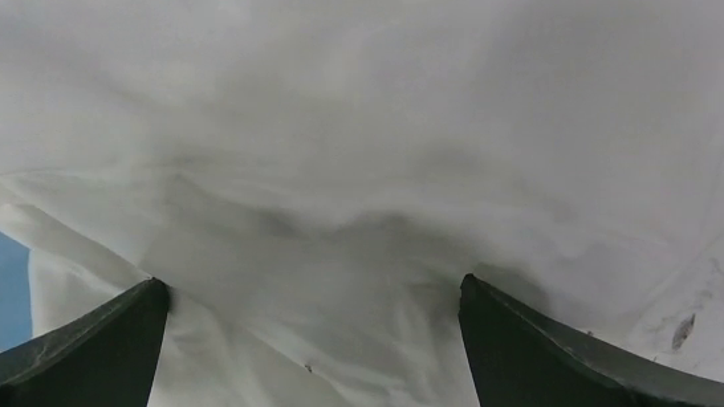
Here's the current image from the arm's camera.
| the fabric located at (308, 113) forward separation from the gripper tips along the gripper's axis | 1 inch |
